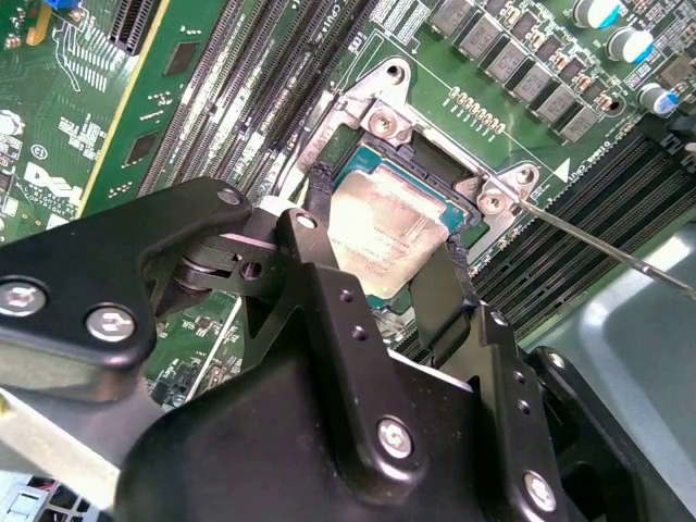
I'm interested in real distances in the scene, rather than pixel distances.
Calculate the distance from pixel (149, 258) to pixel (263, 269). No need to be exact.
3 cm
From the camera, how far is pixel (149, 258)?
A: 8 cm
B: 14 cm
A
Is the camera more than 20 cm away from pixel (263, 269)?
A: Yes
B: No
B
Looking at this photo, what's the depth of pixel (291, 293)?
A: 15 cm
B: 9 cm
B
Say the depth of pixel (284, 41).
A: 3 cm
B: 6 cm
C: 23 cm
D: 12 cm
D
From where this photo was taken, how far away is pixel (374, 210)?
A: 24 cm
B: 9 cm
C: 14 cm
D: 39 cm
C
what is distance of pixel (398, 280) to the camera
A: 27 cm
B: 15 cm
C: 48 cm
B
